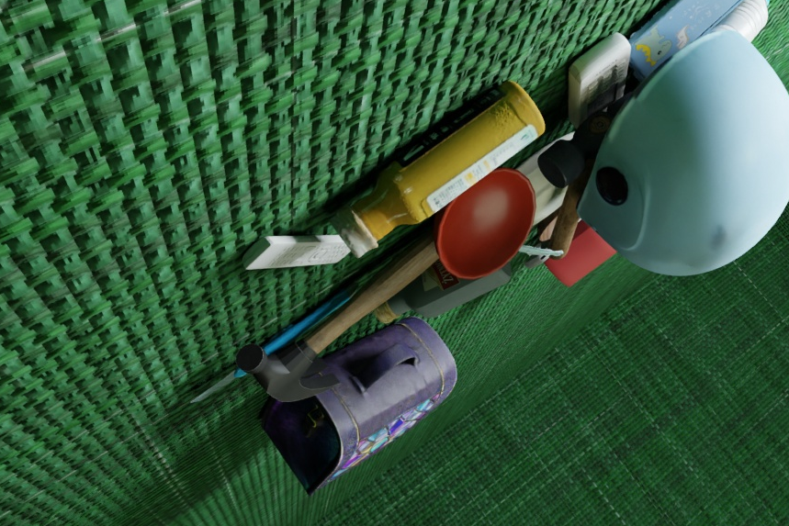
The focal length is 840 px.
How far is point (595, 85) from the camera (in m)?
0.800
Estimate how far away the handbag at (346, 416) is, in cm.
107.5
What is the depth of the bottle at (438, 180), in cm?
68.1
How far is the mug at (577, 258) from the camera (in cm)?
130.3
